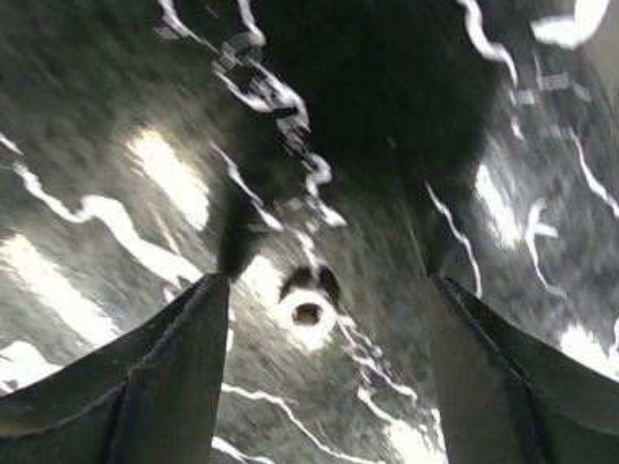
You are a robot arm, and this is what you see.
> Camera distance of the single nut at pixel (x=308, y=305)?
About 6.3 inches.
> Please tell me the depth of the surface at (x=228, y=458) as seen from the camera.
About 7.5 inches.
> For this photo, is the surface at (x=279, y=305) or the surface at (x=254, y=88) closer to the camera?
The surface at (x=254, y=88).
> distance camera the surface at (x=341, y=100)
About 5.2 inches.
